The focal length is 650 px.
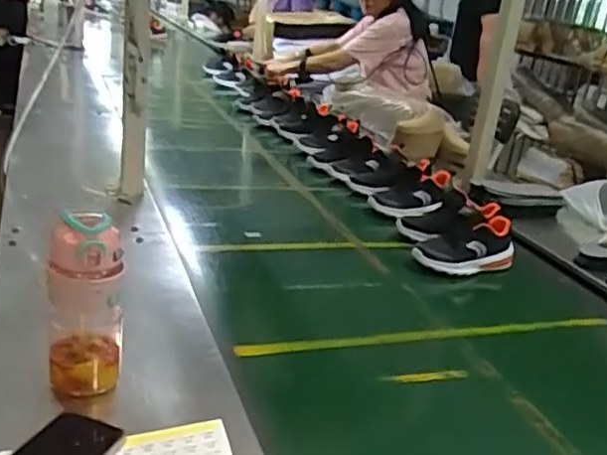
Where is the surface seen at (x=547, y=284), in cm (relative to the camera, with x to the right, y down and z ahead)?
(47.5, 11.1, 124.3)

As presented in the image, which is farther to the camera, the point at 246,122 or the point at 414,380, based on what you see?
the point at 246,122

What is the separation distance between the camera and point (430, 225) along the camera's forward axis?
1.338 meters

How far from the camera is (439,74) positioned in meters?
2.810

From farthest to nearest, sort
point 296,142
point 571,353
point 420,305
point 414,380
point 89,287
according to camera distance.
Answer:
point 296,142, point 571,353, point 420,305, point 414,380, point 89,287

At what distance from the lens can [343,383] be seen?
876 mm

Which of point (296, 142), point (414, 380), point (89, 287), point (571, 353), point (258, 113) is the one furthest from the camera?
point (258, 113)

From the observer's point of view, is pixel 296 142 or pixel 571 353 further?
pixel 296 142

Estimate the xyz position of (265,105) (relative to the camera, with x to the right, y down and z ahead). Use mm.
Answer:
(-128, -415, 2236)

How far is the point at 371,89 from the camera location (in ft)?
7.578

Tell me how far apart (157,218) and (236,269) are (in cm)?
19.7

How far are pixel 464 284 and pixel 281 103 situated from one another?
3.651 feet

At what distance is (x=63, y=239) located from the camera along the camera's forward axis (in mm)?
658

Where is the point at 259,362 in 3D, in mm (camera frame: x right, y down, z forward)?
(-58, 181, 882)

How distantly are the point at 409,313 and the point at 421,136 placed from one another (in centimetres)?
82.0

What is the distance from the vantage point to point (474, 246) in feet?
3.935

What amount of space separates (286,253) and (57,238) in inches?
22.17

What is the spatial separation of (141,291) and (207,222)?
350 mm

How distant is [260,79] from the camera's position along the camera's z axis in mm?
2395

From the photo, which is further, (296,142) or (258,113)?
(258,113)

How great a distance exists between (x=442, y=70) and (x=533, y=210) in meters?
1.444

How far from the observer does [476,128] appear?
1.652m

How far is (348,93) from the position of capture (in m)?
2.249
